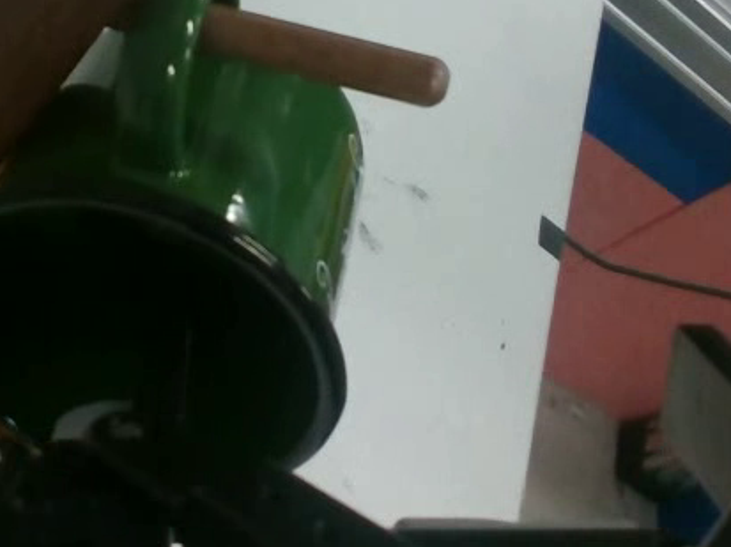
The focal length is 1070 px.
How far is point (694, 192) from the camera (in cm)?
102.7
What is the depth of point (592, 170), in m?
1.046
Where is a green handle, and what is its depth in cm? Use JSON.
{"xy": [176, 36], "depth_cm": 19.7}
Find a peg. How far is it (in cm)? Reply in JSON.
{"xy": [333, 66], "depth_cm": 19.8}
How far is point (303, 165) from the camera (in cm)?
22.8
